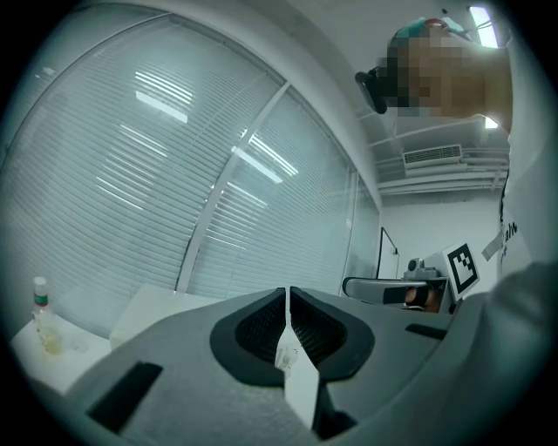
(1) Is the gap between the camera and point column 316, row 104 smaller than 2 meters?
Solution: yes
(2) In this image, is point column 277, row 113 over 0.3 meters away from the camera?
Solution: yes
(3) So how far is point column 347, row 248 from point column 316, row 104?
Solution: Best guess: 1.250 meters.
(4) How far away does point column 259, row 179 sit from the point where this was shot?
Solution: Its depth is about 0.551 meters.
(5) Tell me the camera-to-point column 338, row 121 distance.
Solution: 1.065 meters.
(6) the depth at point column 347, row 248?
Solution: Around 1.074 meters.
